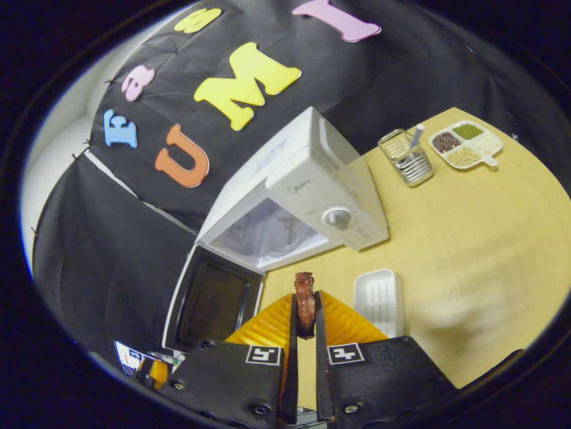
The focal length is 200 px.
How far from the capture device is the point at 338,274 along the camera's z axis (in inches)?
15.20

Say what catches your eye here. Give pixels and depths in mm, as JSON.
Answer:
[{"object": "metal basket", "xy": [406, 158], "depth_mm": 344}]

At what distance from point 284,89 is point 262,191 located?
51.3cm

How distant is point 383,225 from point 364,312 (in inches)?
7.15

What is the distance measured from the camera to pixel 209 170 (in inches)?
32.85

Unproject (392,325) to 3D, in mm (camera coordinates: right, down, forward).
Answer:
(158, 191, 206)

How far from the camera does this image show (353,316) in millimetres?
92

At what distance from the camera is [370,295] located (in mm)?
279

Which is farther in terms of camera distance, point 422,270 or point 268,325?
point 422,270

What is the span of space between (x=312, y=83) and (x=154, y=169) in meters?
0.922

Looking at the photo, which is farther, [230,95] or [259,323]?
[230,95]

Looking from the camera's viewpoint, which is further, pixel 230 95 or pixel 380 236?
pixel 230 95

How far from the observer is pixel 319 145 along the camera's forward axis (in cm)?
26.2

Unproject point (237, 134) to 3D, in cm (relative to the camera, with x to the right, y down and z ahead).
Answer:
(-20.2, -37.2, 70.2)

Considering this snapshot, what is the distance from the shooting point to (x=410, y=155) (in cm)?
33.3

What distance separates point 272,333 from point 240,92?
78.8 centimetres

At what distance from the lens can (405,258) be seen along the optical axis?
286 millimetres

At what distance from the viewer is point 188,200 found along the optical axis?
973 mm
